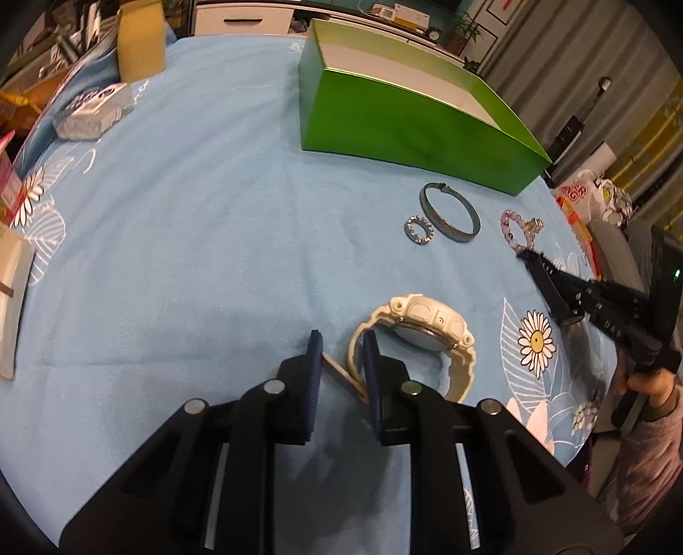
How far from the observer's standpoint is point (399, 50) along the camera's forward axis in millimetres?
259

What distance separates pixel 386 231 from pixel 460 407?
0.413ft

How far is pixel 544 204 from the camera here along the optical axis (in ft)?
1.025

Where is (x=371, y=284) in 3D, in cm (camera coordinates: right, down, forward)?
(1.7, 0.8, 15.3)

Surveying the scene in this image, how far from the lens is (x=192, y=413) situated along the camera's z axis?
0.062 metres

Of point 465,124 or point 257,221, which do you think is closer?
point 257,221

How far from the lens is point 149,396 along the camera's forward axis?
3.51 inches

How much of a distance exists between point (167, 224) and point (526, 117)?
2670 mm

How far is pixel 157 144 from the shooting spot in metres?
0.150

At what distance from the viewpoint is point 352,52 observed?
0.261 m

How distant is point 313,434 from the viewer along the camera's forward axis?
0.107 m

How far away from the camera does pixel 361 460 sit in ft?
0.348

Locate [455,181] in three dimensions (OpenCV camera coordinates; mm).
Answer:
(115, -90, 236)

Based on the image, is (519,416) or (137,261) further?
(519,416)

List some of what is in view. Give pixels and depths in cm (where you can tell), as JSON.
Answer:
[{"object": "yellow container", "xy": [141, 38]}, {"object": "plastic packet", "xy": [91, 111]}, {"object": "cream watch", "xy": [421, 331], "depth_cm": 12.3}, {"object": "blue floral tablecloth", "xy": [192, 222], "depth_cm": 13.5}]

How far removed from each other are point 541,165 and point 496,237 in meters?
0.123

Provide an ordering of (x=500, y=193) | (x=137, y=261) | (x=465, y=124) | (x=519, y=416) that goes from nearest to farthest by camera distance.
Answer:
(x=137, y=261) → (x=519, y=416) → (x=465, y=124) → (x=500, y=193)

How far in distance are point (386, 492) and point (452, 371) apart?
0.079m
